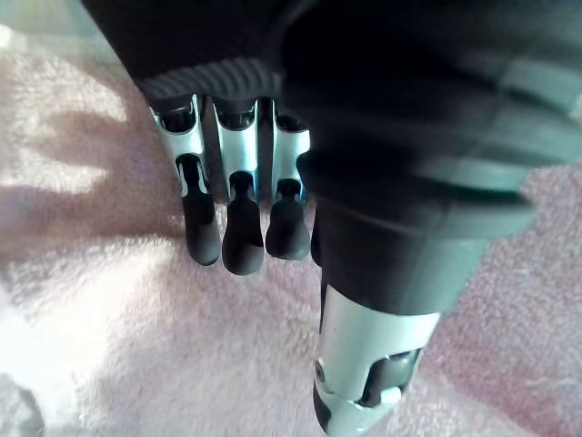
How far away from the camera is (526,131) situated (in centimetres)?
4.4

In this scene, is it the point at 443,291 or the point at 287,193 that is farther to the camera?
the point at 287,193

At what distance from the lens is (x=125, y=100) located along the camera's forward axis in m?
0.12

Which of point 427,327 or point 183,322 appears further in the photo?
point 183,322

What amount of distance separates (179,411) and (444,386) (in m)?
0.13

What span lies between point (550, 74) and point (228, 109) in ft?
0.29

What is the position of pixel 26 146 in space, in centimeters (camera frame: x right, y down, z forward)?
(-11.8, -3.5, 11.9)

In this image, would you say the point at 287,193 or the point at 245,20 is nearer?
the point at 245,20

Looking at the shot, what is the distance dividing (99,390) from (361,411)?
126mm

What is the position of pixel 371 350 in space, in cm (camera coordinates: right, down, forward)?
(1.9, 3.2, 7.0)

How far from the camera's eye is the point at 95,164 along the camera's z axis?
12.1cm

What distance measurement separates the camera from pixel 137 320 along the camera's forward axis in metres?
0.13

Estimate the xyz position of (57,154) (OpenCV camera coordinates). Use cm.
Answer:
(-10.5, -3.1, 12.0)

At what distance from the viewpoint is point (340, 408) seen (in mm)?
81

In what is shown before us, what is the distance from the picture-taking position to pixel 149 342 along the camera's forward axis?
0.13m

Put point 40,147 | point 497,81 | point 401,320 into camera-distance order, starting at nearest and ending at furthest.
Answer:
point 497,81 < point 401,320 < point 40,147

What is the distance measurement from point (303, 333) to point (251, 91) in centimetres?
10.3

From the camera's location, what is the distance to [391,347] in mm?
68

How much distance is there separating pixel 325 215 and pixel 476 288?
0.307ft

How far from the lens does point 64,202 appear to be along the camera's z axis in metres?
0.12

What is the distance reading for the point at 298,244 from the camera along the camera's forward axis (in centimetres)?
12.2

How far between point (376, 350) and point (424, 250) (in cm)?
3.1

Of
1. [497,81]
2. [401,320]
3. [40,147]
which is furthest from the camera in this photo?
[40,147]
